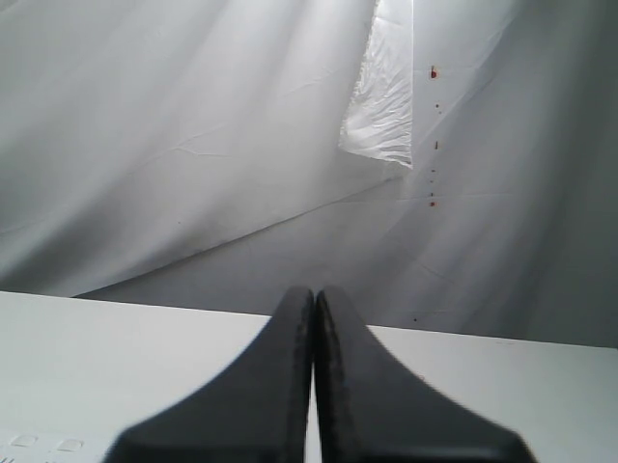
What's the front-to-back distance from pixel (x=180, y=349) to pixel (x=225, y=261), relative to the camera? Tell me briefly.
I'd say 41.4 centimetres.

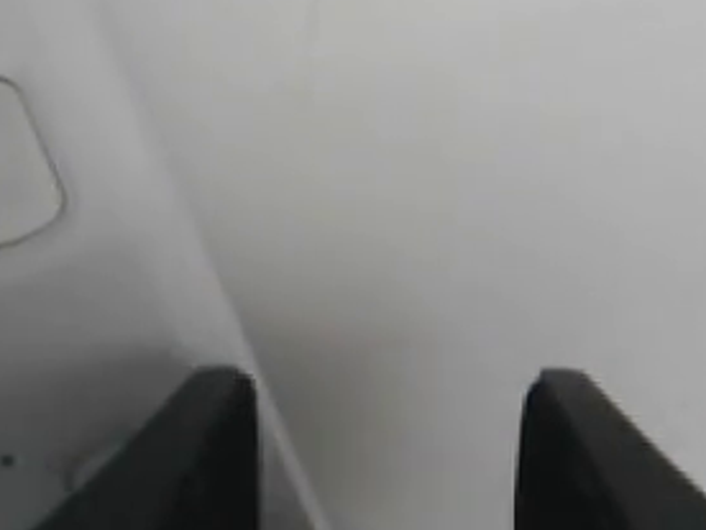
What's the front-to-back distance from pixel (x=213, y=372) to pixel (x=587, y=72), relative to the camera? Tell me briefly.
I'd say 5.8 centimetres.

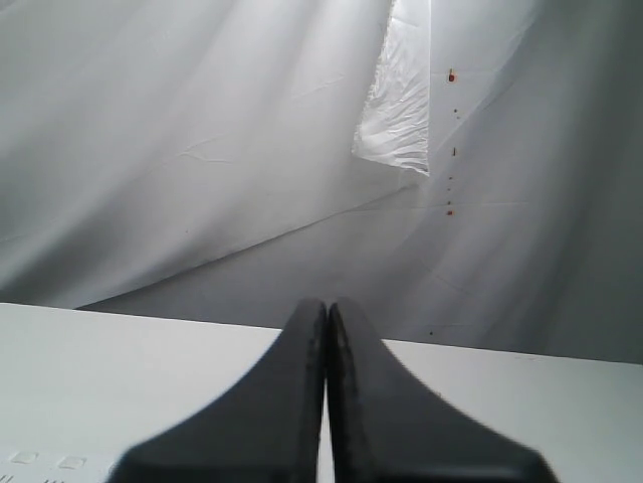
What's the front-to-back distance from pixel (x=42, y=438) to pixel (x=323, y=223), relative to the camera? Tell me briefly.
I'd say 52.2 centimetres.

